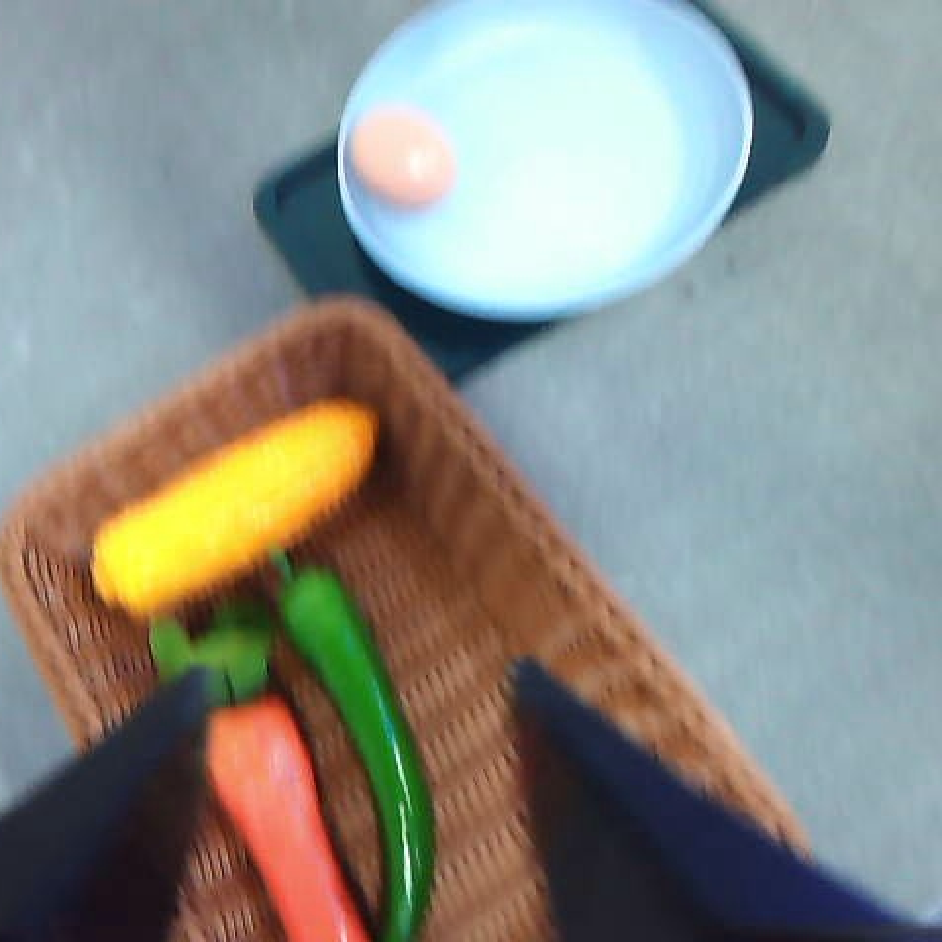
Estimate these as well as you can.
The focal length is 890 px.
1. depth from camera for the basket located at (468, 579)
No need to be exact. Answer in a sentence.
The camera sees the basket located at (468, 579) at a depth of 388 mm.
2. Estimate how far from the lens the egg located at (401, 152) is. No need to be exact. Answer in a sentence.
Looking through the camera, the egg located at (401, 152) is about 449 mm away.
3. width of the egg located at (401, 152)? No need to be exact. Answer in a sentence.
Measured across, the egg located at (401, 152) comes to 59 mm.
